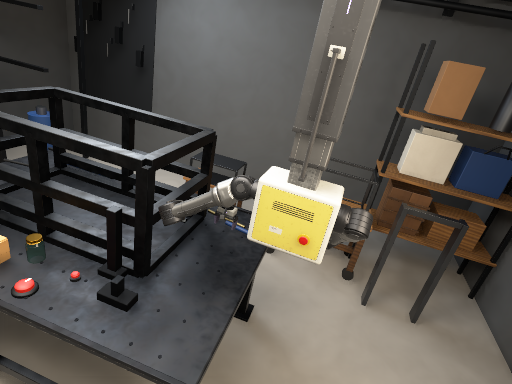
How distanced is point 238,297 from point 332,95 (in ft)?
3.53

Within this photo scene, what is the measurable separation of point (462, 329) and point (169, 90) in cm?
465.2

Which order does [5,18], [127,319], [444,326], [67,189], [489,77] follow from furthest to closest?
[5,18] > [489,77] > [444,326] > [67,189] > [127,319]

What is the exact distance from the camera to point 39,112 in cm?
338.2

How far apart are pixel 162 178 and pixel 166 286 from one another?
3.23m

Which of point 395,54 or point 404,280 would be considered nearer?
point 404,280

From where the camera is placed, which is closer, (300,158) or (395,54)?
(300,158)

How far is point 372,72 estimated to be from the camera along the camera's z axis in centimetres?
385.5

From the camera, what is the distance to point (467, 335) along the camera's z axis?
2.84m

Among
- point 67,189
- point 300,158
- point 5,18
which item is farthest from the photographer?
point 5,18

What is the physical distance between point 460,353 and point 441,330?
231 millimetres

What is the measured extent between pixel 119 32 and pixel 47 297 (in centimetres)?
429.0

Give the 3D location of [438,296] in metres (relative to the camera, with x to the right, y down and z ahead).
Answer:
(1.910, 1.094, 3.275)

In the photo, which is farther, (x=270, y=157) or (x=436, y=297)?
(x=270, y=157)

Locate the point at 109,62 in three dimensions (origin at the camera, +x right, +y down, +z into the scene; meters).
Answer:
(-2.266, -2.003, 4.840)

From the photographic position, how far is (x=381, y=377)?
228.5 centimetres

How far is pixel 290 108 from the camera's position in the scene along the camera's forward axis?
4303 mm

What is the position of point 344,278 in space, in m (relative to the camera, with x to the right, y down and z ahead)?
(0.913, 0.892, 3.229)

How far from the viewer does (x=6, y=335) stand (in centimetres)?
204.6

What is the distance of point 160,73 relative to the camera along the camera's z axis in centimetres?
468.0

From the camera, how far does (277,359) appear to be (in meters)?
2.26

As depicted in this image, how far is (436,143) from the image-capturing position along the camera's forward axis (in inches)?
118.56

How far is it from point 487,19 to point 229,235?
3651mm
